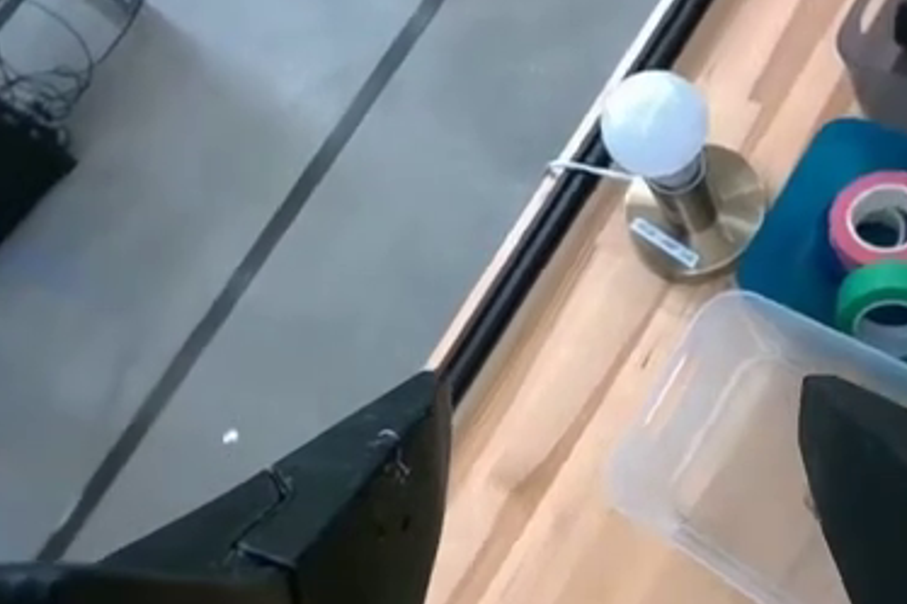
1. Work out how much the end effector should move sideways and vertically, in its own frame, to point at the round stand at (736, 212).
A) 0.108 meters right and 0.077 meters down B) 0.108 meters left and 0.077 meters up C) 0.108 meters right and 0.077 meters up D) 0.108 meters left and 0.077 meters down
A
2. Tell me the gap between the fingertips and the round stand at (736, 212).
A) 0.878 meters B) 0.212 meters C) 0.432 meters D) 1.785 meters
C
